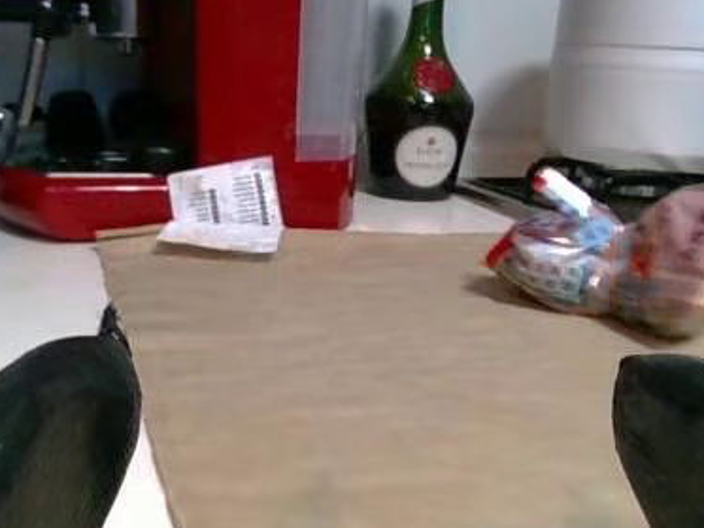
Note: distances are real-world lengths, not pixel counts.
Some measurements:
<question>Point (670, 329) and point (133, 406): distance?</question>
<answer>Just about 31.4 cm.</answer>
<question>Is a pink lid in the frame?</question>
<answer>No</answer>
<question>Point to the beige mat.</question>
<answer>(404, 449)</answer>
